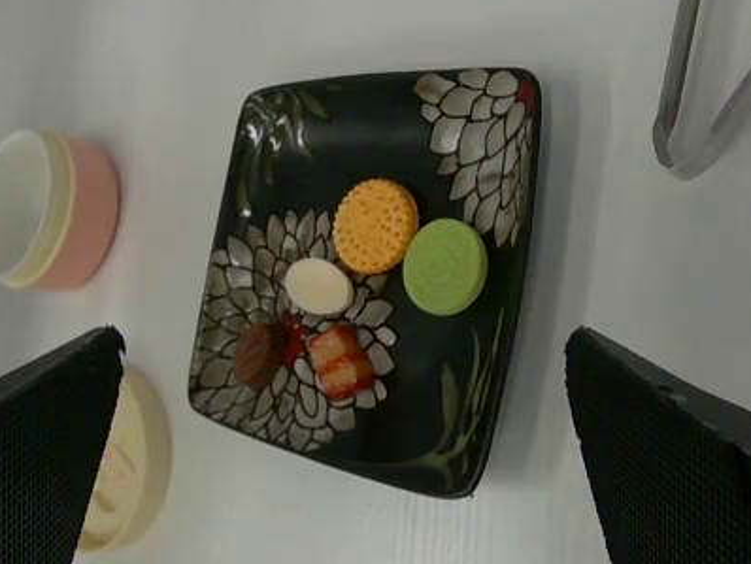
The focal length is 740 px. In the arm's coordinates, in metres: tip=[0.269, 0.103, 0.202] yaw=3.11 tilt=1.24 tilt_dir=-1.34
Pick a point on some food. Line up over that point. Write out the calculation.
Food: at (380, 214)
Spot straight below the gripper: (631, 395)
Error right in the picture: about -0.108 m
Error up in the picture: about 0.092 m
Picture right, in the arm's axes = (cos(yaw), sin(yaw)) = (cos(3.11), sin(3.11)) = (-1.000, 0.032)
Picture up, in the arm's axes = (-sin(yaw), cos(yaw)) = (-0.032, -1.000)
Move = error right * picture right + error up * picture up = -0.108 * (-1.000, 0.032) + 0.092 * (-0.032, -1.000) = (0.105, -0.095) m
New position = tip + move = (0.269, 0.103) + (0.105, -0.095) = (0.374, 0.008) m
Length of the move = sqrt(0.105^2 + (-0.095)^2) = 0.142 m
Lined up to begin with (within 0.02 m)? 0.142 >= 0.02, so no
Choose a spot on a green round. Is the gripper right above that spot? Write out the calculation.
Green round: at (446, 255)
Spot straight below the gripper: (631, 395)
Error right in the picture: about -0.072 m
Error up in the picture: about 0.065 m
Picture right, in the arm's axes = (cos(yaw), sin(yaw)) = (cos(3.11), sin(3.11)) = (-1.000, 0.032)
Picture up, in the arm's axes = (-sin(yaw), cos(yaw)) = (-0.032, -1.000)
Move = error right * picture right + error up * picture up = -0.072 * (-1.000, 0.032) + 0.065 * (-0.032, -1.000) = (0.070, -0.067) m
New position = tip + move = (0.269, 0.103) + (0.070, -0.067) = (0.339, 0.036) m
Length of the move = sqrt(0.070^2 + (-0.067)^2) = 0.097 m
Lined up (within 0.02 m)? 0.097 >= 0.02, so no
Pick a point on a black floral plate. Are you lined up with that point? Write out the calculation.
Black floral plate: at (455, 136)
Spot straight below the gripper: (631, 395)
Error right in the picture: about -0.066 m
Error up in the picture: about 0.123 m
Picture right, in the arm's axes = (cos(yaw), sin(yaw)) = (cos(3.11), sin(3.11)) = (-1.000, 0.032)
Picture up, in the arm's axes = (-sin(yaw), cos(yaw)) = (-0.032, -1.000)
Move = error right * picture right + error up * picture up = -0.066 * (-1.000, 0.032) + 0.123 * (-0.032, -1.000) = (0.062, -0.125) m
New position = tip + move = (0.269, 0.103) + (0.062, -0.125) = (0.331, -0.022) m
Length of the move = sqrt(0.062^2 + (-0.125)^2) = 0.140 m
Lined up (within 0.02 m)? 0.140 >= 0.02, so no
